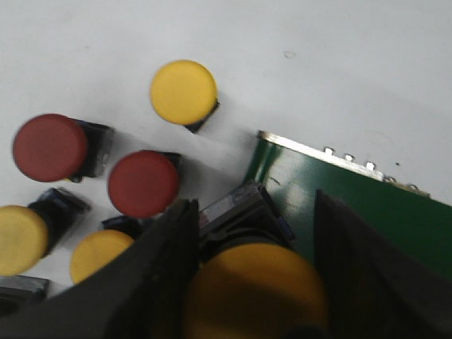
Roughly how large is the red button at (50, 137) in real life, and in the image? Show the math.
Physical size ≈ 3.7 cm
Edge pixels: (50, 114), (50, 181)
Size in pixels = 181 - 114 = 67 px
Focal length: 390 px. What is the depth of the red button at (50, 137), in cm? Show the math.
Depth = focal length · physical size / size in pixels = 390 · 3.7 / 67 = 21.5 cm
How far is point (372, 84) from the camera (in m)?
0.314
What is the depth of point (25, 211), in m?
0.214
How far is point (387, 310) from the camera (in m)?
0.074
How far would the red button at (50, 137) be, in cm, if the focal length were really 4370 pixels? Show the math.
Depth = focal length · physical size / size in pixels = 4370 · 3.7 / 67 = 241.3 cm
